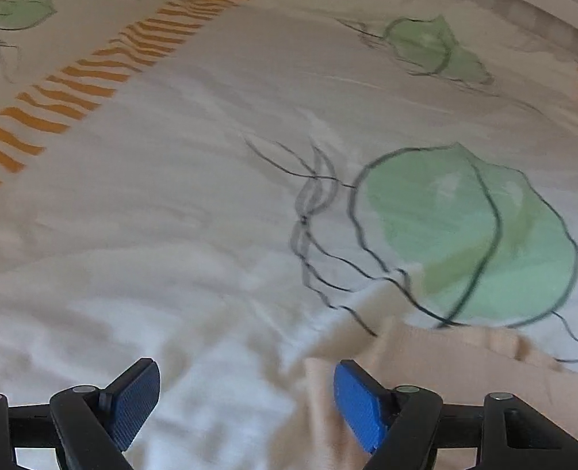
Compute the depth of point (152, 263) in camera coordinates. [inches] Roughly 10.4 in from the viewpoint.
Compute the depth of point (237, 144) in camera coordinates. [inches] Roughly 15.4 in from the viewpoint.
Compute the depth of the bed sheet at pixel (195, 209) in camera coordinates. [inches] Roughly 12.3 in from the viewpoint.
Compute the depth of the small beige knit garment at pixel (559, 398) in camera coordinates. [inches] Roughly 9.4 in from the viewpoint.
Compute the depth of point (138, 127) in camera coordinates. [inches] Roughly 15.0 in from the viewpoint.
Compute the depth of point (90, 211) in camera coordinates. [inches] Roughly 11.4 in from the viewpoint.
